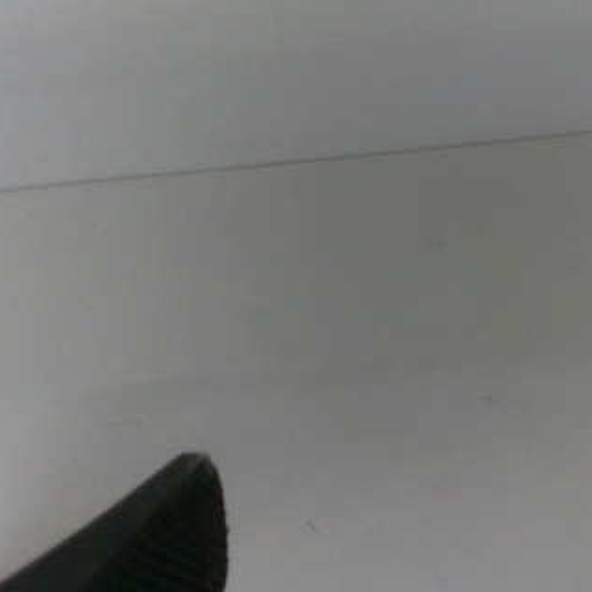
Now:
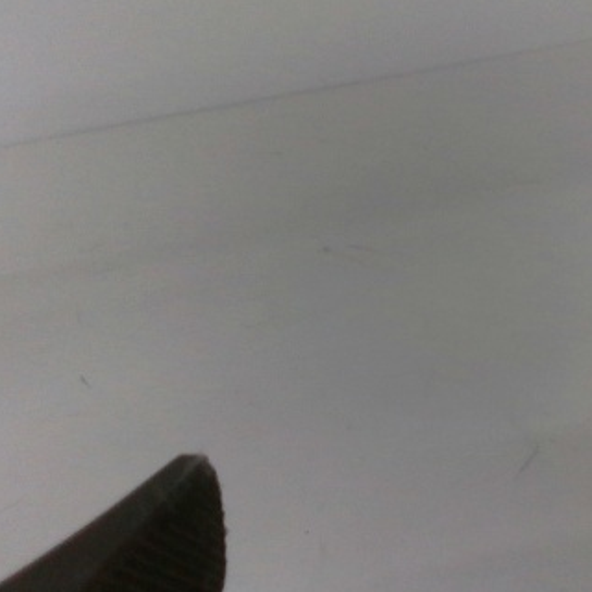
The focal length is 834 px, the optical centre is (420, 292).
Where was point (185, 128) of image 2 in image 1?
[350, 179]
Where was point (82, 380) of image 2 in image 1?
[317, 535]
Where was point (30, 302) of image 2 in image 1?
[255, 423]
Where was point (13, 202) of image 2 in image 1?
[209, 268]
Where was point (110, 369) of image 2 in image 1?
[337, 527]
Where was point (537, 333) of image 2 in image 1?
out of view
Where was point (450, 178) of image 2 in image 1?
out of view
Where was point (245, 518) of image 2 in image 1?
out of view
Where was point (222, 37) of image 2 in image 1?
[391, 100]
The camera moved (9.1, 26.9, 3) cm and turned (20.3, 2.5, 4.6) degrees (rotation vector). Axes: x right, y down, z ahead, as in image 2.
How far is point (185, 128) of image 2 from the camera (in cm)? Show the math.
Same point in image 1: (350, 179)
Lens distortion: small
With the camera's turn undone = (350, 179) rotated by (-20.3, -2.5, -4.6) degrees = (314, 486)
Shift in y = 486 - 128 = 358 px
Pixels from centre = 486 - 292 = 194 px
Depth = (focal length * move down - pixels from centre * move ahead) / shift = (834 * 26.9 - 194 * 3) / 358 = (22434.6 - 582) / 358 = 21852.6 / 358 = 61.0 cm
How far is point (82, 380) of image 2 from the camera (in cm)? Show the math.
Same point in image 1: (317, 535)
Lens distortion: small
With the camera's turn undone = (317, 535) rotated by (-20.3, -2.5, -4.6) degrees = (293, 925)
Shift in y = 925 - 380 = 545 px
Pixels from centre = 925 - 292 = 633 px
Depth = (focal length * move down - pixels from centre * move ahead) / shift = (834 * 26.9 - 633 * 3) / 545 = (22434.6 - 1899) / 545 = 20535.6 / 545 = 37.7 cm
